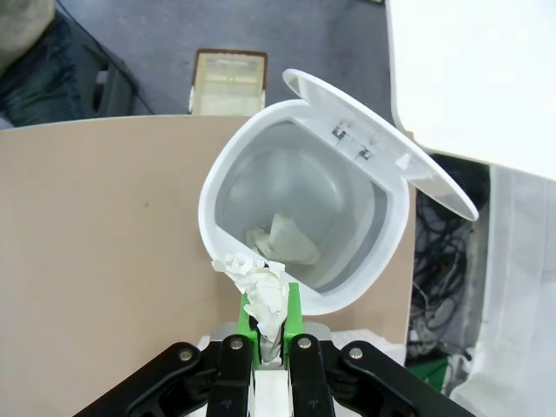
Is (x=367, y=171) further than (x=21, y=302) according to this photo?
No

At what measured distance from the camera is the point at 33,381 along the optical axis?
0.30 metres

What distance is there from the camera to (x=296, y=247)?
0.28 meters

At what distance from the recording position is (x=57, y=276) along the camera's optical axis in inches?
11.89

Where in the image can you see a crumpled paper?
(264, 295)

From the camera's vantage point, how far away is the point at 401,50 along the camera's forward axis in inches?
14.08

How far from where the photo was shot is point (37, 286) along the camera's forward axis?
0.30 metres

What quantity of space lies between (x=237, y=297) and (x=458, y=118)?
0.37 metres

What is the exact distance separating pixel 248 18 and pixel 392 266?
4.185 ft

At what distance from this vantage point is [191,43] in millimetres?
1159

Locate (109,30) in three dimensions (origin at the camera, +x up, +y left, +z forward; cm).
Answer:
(82.6, 75.1, 109.6)

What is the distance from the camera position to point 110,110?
0.91m

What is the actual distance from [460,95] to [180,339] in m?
0.48

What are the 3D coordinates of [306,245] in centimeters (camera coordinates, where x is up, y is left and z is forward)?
(-2.7, -2.6, 29.0)

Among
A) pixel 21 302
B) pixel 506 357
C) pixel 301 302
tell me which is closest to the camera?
pixel 301 302

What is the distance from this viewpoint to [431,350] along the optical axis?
129.8cm

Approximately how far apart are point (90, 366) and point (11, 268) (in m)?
0.16

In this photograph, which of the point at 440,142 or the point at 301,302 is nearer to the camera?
the point at 301,302

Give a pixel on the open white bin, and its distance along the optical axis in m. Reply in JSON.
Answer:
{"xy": [303, 217], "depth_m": 0.307}
